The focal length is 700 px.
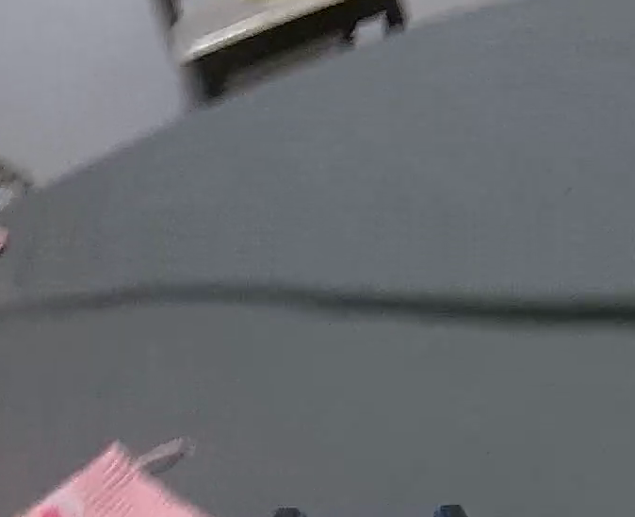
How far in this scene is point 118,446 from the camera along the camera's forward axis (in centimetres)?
26.9

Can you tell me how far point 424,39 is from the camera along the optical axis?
551mm

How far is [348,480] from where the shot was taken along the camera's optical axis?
0.729 ft

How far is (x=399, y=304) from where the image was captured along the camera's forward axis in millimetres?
287

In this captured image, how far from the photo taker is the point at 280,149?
0.45 metres

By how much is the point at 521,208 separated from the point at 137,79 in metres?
1.45

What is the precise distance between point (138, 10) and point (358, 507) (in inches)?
60.16

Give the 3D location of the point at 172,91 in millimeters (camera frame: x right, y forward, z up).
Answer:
(-349, 1638, 405)

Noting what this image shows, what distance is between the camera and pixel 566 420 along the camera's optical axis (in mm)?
213

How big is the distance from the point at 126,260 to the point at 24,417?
0.383 feet

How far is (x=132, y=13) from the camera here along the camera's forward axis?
1.52m

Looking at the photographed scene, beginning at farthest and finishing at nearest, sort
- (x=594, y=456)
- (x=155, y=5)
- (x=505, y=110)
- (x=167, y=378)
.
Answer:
(x=155, y=5)
(x=505, y=110)
(x=167, y=378)
(x=594, y=456)

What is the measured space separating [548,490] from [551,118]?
24.7cm

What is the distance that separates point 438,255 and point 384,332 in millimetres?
49

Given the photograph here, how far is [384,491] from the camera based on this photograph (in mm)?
214

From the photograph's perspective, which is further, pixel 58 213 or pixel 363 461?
pixel 58 213

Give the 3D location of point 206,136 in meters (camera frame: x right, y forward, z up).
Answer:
(-0.082, 0.513, 0.092)

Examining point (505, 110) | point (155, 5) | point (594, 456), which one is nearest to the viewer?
point (594, 456)

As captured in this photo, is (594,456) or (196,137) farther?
(196,137)

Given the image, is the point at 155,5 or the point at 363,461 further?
the point at 155,5

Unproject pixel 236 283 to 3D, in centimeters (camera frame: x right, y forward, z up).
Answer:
(-3.9, 33.7, -1.2)

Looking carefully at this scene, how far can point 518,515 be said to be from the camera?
190 millimetres

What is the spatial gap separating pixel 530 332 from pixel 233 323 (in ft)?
0.43
